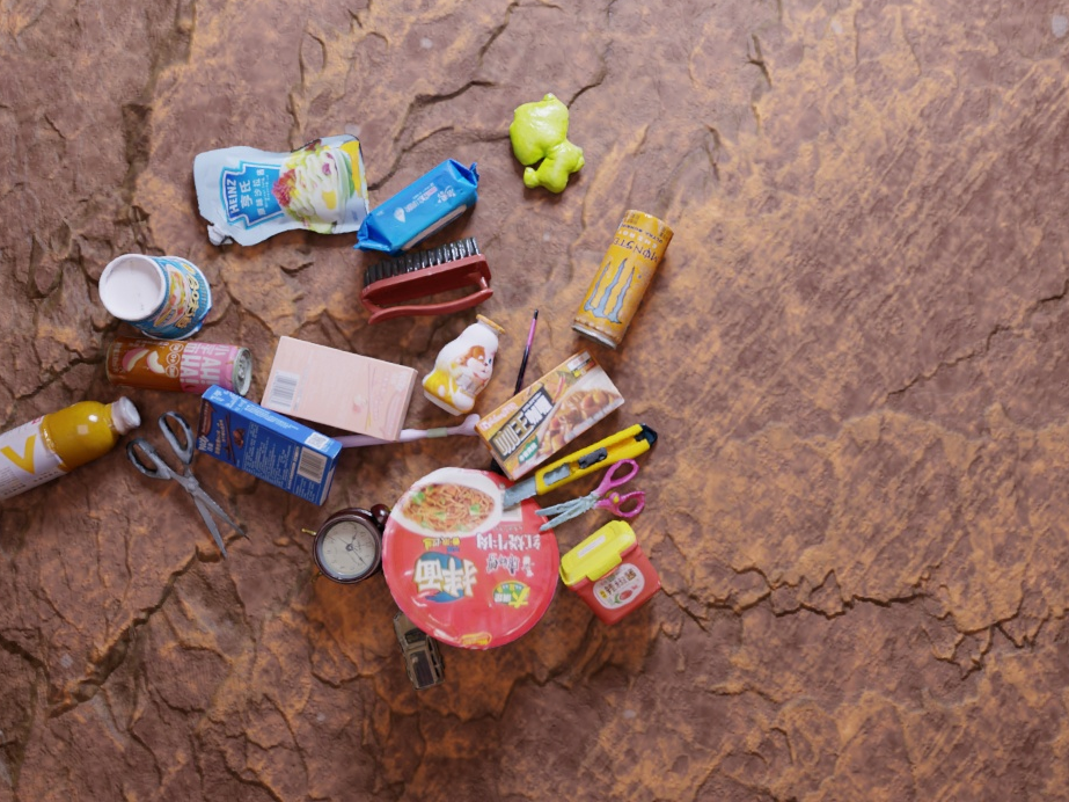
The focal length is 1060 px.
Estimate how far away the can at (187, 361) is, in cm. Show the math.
Opposite edges: (106, 361), (252, 372)
True span across the line of sight ≈ 16.2 cm
Span in pixels = √((252 − 106)² + (372 − 361)²) = 146 px
Depth = focal length × true span / span in pixels = 1060 × 16.2 / 146 = 117.6 cm
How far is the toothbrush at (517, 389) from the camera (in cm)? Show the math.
Opposite edges: (535, 310), (496, 472)
True span across the line of sight ≈ 18.6 cm
Span in pixels = √((535 − 496)² + (472 − 310)²) = 167 px
Depth = focal length × true span / span in pixels = 1060 × 18.6 / 167 = 118.1 cm
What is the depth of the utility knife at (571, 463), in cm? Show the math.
Opposite edges: (503, 501), (656, 433)
True span across the line of sight ≈ 18.1 cm
Span in pixels = √((656 − 503)² + (501 − 433)²) = 167 px
Depth = focal length × true span / span in pixels = 1060 × 18.1 / 167 = 114.9 cm
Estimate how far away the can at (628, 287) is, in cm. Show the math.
Opposite edges: (654, 216), (593, 339)
True span across the line of sight ≈ 14.9 cm
Span in pixels = √((654 − 593)² + (339 − 216)²) = 137 px
Depth = focal length × true span / span in pixels = 1060 × 14.9 / 137 = 115.3 cm
